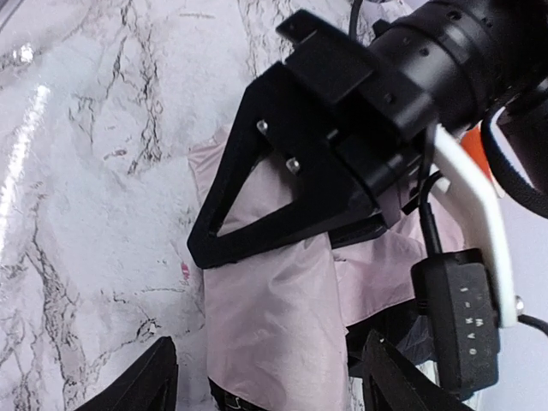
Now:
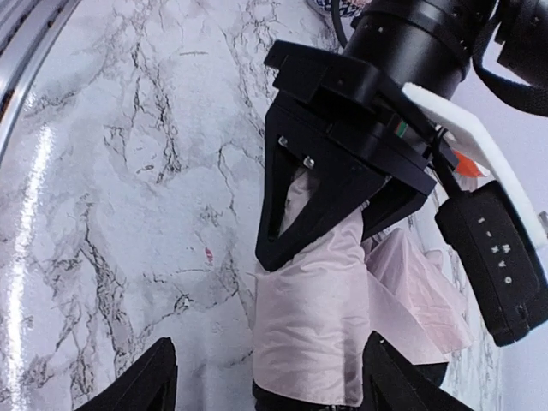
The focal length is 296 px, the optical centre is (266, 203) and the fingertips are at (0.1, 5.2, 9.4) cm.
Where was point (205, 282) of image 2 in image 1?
[178, 306]
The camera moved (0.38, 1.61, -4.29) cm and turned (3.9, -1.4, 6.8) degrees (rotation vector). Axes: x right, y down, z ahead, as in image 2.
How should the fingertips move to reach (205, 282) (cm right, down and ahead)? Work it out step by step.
Match in image 1: (178, 306)
Lens distortion: small
With the camera's turn undone = (178, 306) rotated by (-3.9, 1.4, -6.8) degrees = (198, 338)
Shift in y = 338 - 282 = 56 px
Pixels from centre = 338 - 203 = 135 px
Depth = (focal length × move down - pixels from centre × move ahead) / shift = (296 × 1.61 - 135 × (-4.29)) / 56 = (476.56 - (-579.15)) / 56 = 1055.71 / 56 = 18.9 cm
Right of the camera ≈ -4.0 cm
Down from the camera ≈ 5.3 cm
From the fingertips = (right, down, depth) - fingertips = (-4.0, 5.3, 18.9) - (0.1, 5.2, 9.4) = (-4.1, 0.1, 9.5) cm
Is that point where the fingertips would close? no
